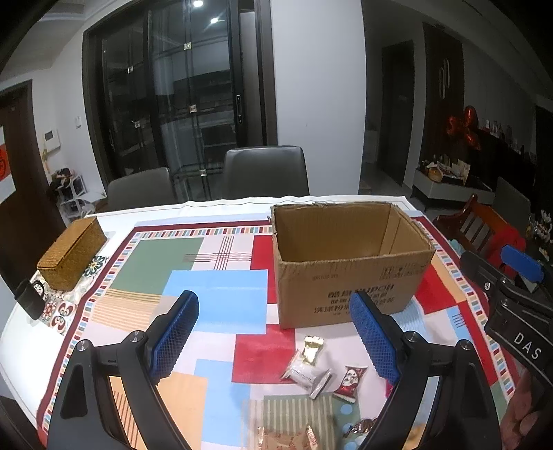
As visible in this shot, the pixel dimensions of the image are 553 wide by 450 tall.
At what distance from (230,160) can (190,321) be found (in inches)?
36.77

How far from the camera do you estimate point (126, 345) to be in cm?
6.1

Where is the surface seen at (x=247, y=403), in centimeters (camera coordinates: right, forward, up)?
(-3.7, 23.0, -23.5)

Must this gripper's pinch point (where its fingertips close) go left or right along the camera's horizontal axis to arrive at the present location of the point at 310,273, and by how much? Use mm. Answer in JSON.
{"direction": "right", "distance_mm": 43}

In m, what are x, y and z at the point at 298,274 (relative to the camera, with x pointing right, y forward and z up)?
(0.029, 0.247, -0.046)

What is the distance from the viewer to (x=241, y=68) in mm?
1071

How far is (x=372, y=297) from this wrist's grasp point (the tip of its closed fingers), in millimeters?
220

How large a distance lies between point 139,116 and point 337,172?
1634 mm

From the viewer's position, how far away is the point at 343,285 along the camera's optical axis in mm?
263

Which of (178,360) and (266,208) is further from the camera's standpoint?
(266,208)

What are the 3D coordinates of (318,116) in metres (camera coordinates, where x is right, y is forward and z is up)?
(0.285, 1.195, 0.763)

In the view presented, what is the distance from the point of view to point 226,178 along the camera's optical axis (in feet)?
3.110

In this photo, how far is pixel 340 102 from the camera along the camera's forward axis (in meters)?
1.130

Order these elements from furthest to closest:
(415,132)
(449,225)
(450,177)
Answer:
(415,132)
(450,177)
(449,225)

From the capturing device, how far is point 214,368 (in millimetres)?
274

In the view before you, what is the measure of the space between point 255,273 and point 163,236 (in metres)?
0.330

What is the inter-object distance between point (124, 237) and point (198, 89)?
46.51 inches

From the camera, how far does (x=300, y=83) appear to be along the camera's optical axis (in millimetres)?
1069

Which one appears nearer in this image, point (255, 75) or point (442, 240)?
point (442, 240)

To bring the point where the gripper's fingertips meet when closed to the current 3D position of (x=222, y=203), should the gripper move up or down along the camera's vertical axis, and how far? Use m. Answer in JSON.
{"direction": "up", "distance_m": 0.146}

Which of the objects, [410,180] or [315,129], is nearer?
[315,129]

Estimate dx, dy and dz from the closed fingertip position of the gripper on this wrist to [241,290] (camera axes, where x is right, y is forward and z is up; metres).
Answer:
(-0.063, 0.271, -0.073)

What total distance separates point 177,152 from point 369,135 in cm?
297.0

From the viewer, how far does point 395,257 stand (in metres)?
0.238

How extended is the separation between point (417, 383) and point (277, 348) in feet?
0.948

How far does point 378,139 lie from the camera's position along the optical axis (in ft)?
9.879

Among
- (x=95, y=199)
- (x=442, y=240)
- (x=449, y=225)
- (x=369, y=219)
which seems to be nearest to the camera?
(x=369, y=219)
